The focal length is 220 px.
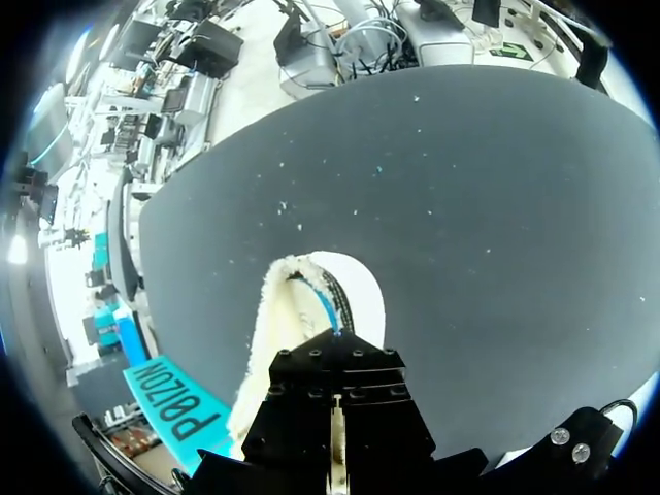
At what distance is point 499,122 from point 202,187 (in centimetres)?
32.2

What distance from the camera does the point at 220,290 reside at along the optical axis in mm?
236

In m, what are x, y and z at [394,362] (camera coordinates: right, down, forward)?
(0.024, 0.045, 0.079)

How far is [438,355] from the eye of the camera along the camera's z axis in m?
0.14

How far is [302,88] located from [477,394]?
1048 millimetres

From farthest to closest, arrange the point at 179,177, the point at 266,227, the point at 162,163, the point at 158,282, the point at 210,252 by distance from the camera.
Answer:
the point at 162,163, the point at 158,282, the point at 179,177, the point at 210,252, the point at 266,227

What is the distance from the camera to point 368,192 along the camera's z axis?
0.15 m

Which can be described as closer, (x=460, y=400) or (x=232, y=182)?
(x=460, y=400)

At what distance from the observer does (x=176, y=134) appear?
143.2 centimetres

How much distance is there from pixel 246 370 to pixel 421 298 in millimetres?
231

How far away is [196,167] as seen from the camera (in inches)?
9.76

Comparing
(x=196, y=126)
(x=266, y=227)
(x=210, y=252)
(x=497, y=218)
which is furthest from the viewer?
(x=196, y=126)

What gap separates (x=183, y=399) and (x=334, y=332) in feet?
1.39

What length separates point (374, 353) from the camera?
88mm

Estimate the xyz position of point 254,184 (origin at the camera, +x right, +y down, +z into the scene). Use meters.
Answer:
(-0.079, -0.067, 0.195)

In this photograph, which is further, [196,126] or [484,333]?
[196,126]

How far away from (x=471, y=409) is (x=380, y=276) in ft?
0.49

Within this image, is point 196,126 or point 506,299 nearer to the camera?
point 506,299

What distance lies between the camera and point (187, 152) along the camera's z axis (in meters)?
1.41

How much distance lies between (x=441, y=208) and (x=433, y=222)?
0.035 ft

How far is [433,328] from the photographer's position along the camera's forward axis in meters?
0.14

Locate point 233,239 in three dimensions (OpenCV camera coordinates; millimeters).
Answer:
(-108, -14, 215)

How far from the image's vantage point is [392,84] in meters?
0.13
